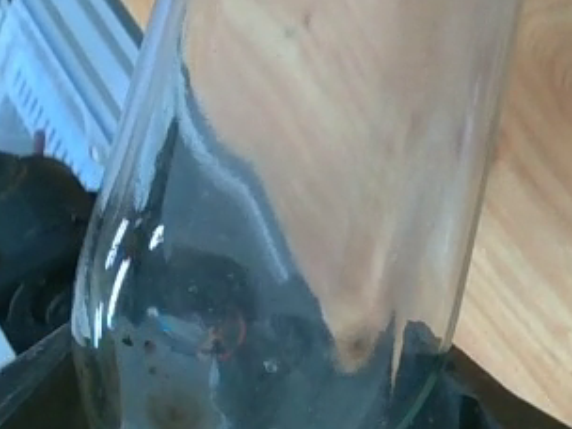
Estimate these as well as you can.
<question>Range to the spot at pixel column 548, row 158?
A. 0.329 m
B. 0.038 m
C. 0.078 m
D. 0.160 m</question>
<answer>A</answer>
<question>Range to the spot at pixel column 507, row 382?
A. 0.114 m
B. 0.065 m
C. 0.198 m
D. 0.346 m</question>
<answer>D</answer>
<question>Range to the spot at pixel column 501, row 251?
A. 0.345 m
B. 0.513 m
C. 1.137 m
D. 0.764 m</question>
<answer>A</answer>
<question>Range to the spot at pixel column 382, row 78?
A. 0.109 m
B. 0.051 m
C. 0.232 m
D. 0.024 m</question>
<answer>A</answer>
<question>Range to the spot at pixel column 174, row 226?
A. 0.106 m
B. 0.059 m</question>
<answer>A</answer>
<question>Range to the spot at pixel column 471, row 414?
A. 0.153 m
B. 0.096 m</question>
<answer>B</answer>
